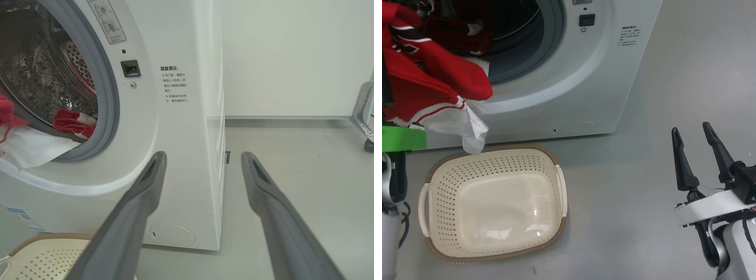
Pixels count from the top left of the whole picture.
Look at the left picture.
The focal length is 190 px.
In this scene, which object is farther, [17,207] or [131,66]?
[17,207]

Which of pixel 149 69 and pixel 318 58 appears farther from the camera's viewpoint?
pixel 318 58

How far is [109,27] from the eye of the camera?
211 mm

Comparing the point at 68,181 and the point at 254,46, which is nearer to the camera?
the point at 68,181

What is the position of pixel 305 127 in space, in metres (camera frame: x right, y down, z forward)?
(0.544, -0.060, 0.850)

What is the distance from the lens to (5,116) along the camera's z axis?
0.251 m

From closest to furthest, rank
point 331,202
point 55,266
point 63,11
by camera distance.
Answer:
1. point 63,11
2. point 55,266
3. point 331,202

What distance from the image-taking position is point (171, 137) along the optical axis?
0.859 ft

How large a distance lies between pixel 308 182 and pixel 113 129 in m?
0.604

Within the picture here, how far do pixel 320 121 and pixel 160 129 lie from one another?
35.83 inches

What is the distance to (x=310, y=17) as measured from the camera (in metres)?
0.587

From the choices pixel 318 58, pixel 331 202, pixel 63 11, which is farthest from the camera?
pixel 318 58

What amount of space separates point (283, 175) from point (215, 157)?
16.56 inches

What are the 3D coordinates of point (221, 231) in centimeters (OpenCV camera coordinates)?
(9.1, 24.1, 49.9)

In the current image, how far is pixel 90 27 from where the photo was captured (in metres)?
0.216

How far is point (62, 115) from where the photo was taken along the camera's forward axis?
407mm

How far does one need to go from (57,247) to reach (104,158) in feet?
0.831

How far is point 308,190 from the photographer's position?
0.565 metres

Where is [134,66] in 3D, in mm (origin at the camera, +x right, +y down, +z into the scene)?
(-64, -89, 233)

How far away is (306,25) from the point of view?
1.974 feet

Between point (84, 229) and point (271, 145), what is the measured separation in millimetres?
696

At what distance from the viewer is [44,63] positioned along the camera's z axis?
0.548 meters

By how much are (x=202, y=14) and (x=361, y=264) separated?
0.577 m
